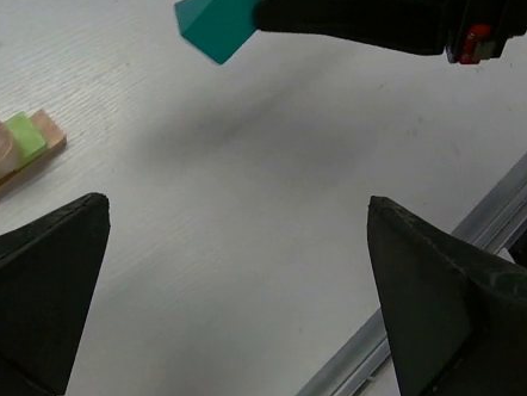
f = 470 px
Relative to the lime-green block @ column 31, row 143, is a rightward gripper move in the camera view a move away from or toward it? away from
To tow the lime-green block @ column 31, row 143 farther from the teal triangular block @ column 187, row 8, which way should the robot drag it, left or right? left
